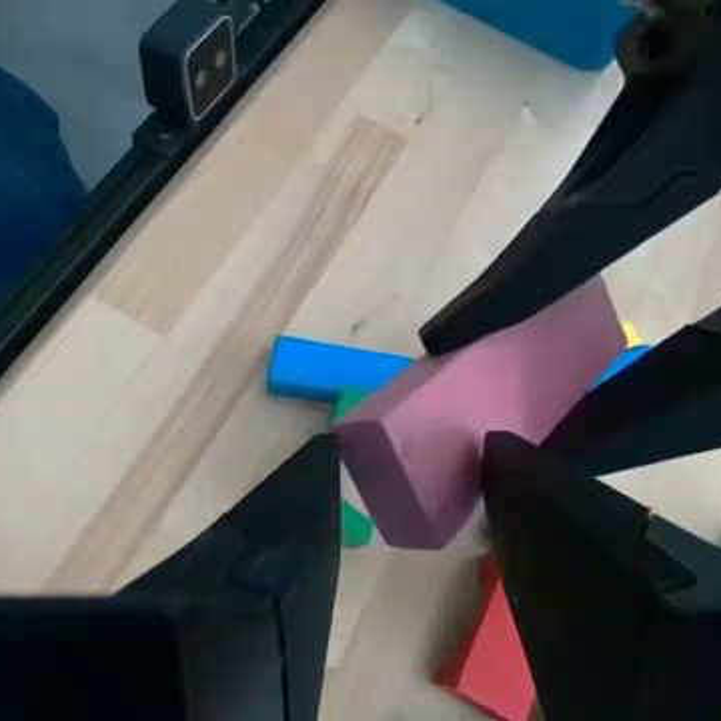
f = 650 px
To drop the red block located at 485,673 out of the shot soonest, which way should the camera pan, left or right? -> Left
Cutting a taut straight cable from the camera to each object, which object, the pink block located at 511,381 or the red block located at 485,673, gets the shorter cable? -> The pink block
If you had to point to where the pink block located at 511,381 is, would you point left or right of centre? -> Right
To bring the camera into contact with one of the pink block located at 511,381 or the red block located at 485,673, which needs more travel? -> The red block
